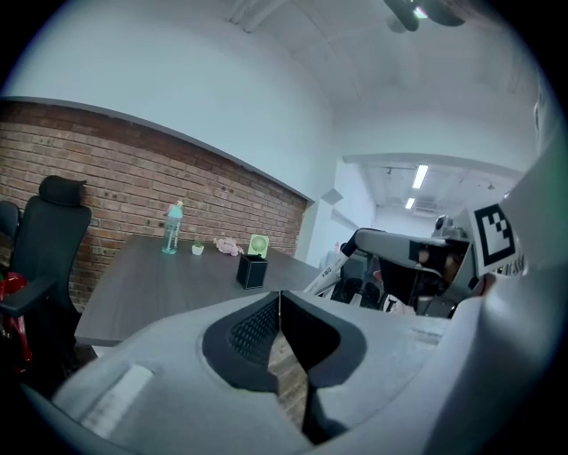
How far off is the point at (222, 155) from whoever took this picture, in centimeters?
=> 86.6 centimeters
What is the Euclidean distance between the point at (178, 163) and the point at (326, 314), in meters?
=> 1.090 meters
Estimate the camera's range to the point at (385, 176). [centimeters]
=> 326.7 centimeters
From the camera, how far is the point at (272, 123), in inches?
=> 40.5 inches
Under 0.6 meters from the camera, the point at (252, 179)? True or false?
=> false
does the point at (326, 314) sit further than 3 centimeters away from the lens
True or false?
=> true
